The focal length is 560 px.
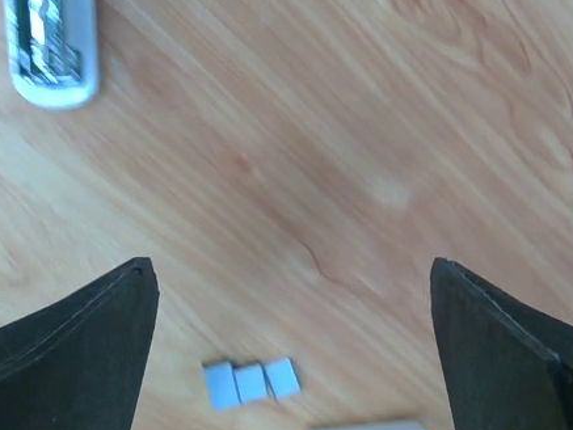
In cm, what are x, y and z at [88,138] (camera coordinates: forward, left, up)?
(22.2, 7.8, 3.0)

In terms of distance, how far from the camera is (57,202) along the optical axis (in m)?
0.225

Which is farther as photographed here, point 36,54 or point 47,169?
point 47,169

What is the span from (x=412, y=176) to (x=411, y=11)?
0.070 metres

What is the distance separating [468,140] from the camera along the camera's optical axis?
25.0 cm

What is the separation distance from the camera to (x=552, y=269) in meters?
0.272

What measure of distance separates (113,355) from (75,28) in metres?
0.129

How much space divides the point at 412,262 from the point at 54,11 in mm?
178

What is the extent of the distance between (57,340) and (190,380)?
170mm

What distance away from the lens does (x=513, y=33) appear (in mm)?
243

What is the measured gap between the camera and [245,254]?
24.4 centimetres

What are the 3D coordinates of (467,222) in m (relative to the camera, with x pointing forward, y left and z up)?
(0.259, -0.084, -0.003)

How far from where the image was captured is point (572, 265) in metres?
0.274

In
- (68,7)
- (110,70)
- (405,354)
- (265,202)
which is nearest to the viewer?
(68,7)

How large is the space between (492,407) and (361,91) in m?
0.162

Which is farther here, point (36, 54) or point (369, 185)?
point (369, 185)

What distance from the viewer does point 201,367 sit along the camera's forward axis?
0.824 feet

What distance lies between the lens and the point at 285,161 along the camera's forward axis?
238 mm

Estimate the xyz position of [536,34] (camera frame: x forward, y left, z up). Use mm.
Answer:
(245, -111, 80)

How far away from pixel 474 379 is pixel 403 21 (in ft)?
0.550

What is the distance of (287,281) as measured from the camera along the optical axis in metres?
0.250

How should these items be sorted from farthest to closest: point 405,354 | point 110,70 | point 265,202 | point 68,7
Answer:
point 405,354 > point 265,202 > point 110,70 > point 68,7

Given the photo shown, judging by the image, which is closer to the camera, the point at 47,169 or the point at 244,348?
the point at 47,169
